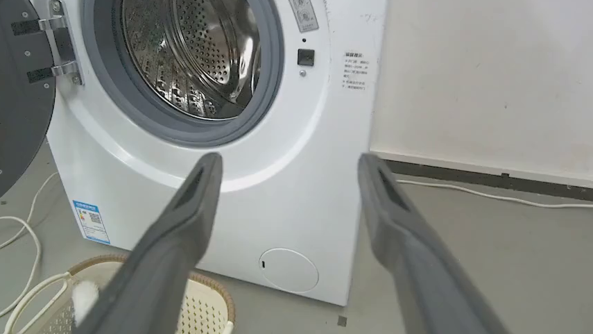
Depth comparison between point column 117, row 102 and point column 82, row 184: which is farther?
Point column 82, row 184.

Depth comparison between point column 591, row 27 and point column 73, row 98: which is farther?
Point column 591, row 27.

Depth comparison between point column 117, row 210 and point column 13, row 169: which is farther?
Point column 117, row 210.

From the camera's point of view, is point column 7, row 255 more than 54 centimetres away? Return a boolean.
True

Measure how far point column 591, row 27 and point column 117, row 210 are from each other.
About 112.6 centimetres.

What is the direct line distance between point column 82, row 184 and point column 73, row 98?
About 18.5 centimetres.

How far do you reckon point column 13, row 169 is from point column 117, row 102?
About 19.1 centimetres.

